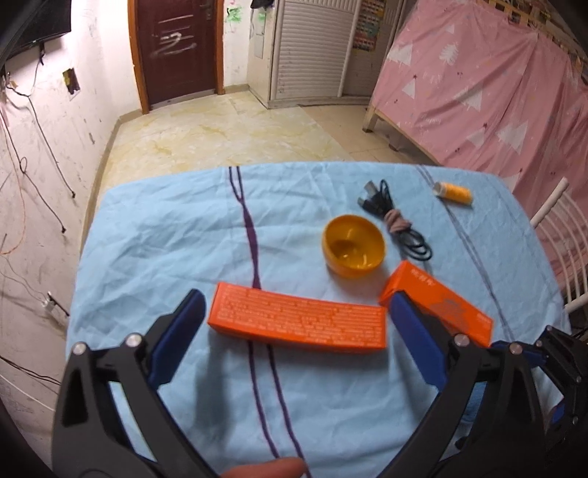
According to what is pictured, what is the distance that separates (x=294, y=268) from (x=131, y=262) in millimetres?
114

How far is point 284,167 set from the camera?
0.650 ft

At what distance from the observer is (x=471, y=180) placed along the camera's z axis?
0.25m

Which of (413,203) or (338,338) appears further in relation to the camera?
(413,203)

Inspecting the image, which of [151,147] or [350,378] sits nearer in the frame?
[350,378]

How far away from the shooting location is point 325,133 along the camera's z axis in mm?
1663

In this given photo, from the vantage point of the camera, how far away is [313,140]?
1.59 m

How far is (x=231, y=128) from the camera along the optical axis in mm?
1577

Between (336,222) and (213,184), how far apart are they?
105 millimetres

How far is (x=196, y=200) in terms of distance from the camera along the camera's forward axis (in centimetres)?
16.3

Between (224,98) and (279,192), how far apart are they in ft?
7.57

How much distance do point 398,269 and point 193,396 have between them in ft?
0.47

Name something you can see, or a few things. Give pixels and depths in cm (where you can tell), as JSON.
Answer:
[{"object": "cable", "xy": [395, 221]}, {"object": "tube", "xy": [453, 193], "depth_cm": 20.2}, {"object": "bowl", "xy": [354, 245], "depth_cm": 15.5}, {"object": "pink curtain", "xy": [478, 92]}]

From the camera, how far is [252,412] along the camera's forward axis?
88mm

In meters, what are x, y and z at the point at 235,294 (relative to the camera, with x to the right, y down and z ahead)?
(-0.030, 0.030, 0.105)

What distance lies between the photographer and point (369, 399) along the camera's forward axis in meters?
0.10

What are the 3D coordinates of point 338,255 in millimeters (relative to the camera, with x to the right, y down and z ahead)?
(28, 16, 152)

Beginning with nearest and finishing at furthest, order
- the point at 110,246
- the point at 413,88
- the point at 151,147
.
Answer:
the point at 110,246
the point at 413,88
the point at 151,147
